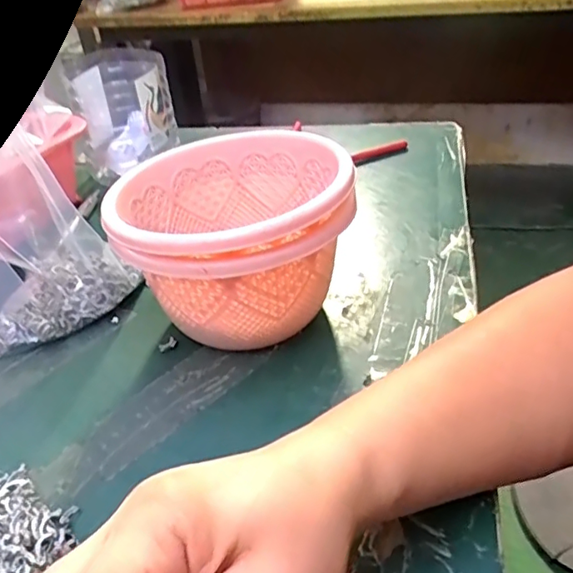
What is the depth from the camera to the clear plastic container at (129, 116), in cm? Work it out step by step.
Edges: (81, 55), (110, 184)
True size across the line of sight ≈ 13.8 cm
Size in the image = √((110 − 81)² + (184 − 55)²) = 132 px
Focal length ≈ 560 px
Distance from the camera = focal length × true size / size in the image = 560 × 13.8 / 132 = 58.5 cm
